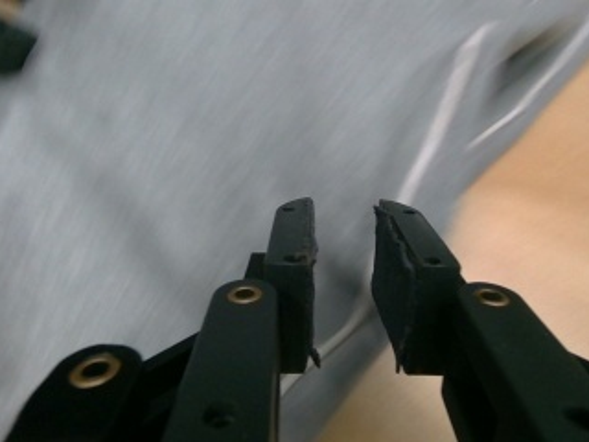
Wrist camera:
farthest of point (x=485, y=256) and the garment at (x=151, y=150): the garment at (x=151, y=150)
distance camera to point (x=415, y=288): 7 cm
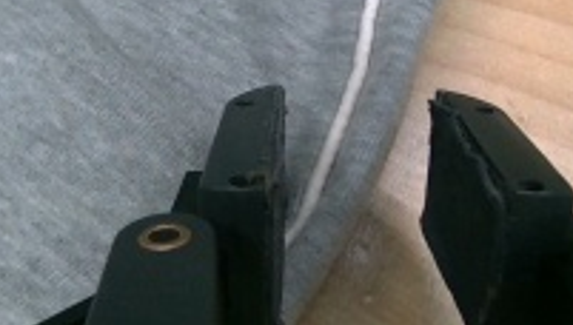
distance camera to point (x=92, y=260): 10 cm
